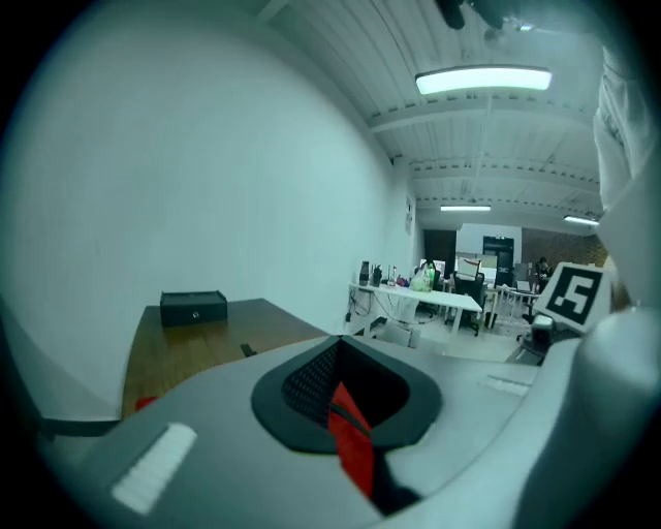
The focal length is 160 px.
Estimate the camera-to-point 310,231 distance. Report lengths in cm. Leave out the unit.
108.3
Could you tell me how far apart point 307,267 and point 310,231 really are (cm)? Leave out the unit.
25.0
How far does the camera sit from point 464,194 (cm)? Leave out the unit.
295.1
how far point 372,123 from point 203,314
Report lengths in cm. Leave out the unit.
244.0
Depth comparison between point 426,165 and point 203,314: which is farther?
point 426,165
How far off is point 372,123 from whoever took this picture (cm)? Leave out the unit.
154.9
